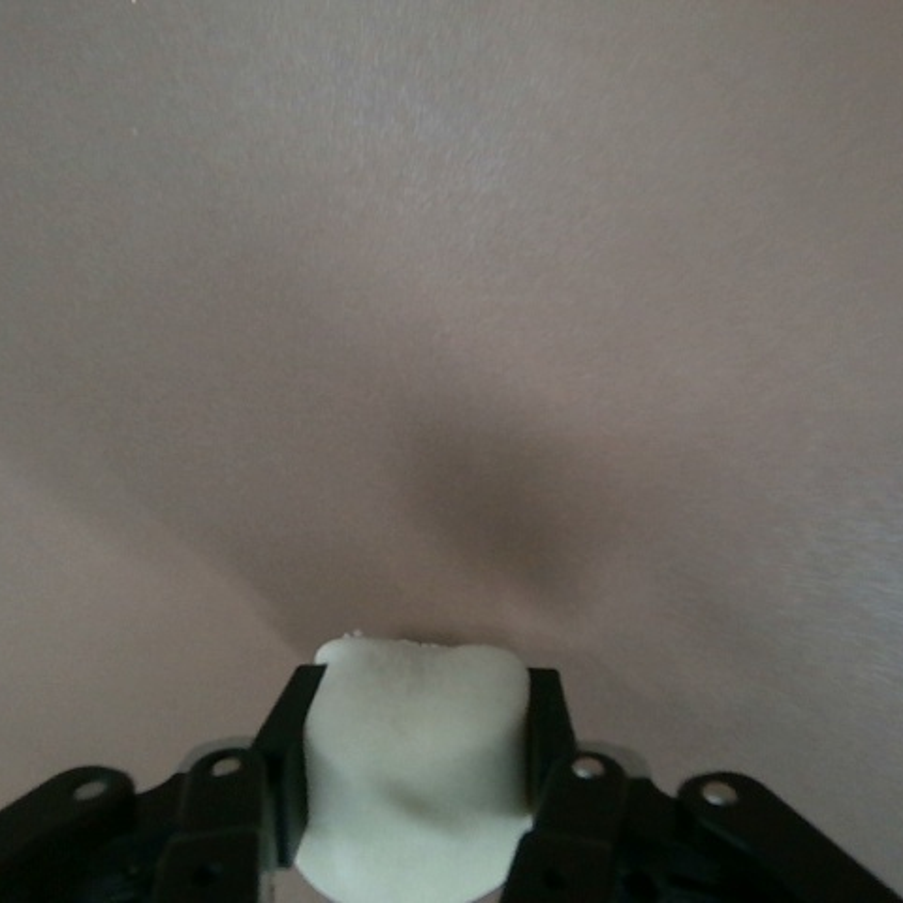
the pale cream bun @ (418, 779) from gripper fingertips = 3.7 centimetres.
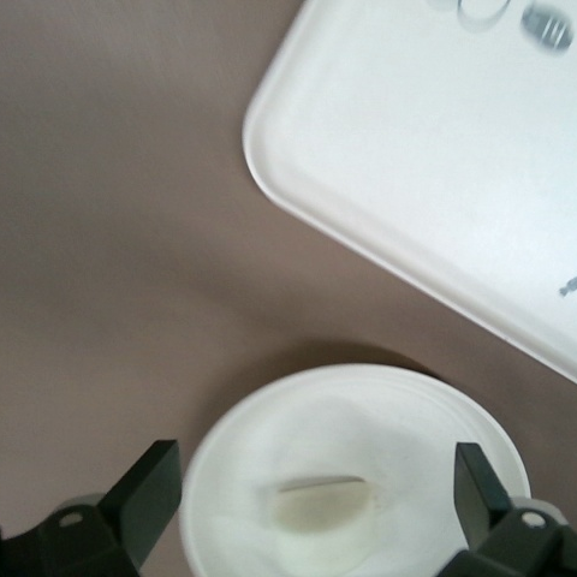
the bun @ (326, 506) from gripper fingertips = 13.0 centimetres.
